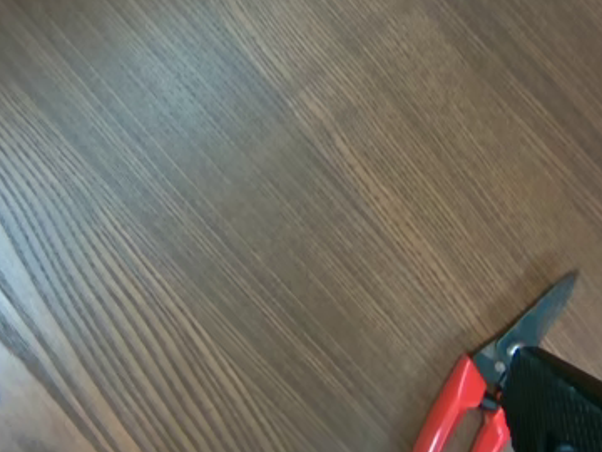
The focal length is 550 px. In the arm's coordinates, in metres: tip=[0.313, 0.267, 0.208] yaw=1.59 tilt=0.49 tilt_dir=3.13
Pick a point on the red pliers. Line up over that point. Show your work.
Red pliers: at (474, 385)
Going straight down, the gripper lands at: (243, 252)
Error right in the picture ≈ 0.132 m
Error up in the picture ≈ -0.073 m
Picture right, in the arm's axes = (cos(yaw), sin(yaw)) = (cos(1.59), sin(1.59)) = (-0.019, 1.000)
Picture up, in the arm's axes = (-sin(yaw), cos(yaw)) = (-1.000, -0.019)
Move = error right * picture right + error up * picture up = 0.132 * (-0.019, 1.000) + (-0.073) * (-1.000, -0.019) = (0.070, 0.133) m
Target = tip + move = (0.313, 0.267) + (0.070, 0.133) = (0.383, 0.400) m
Distance to move = sqrt(0.070^2 + 0.133^2) = 0.150 m
Already lined up (within 0.02 m)? 0.150 >= 0.02, so no
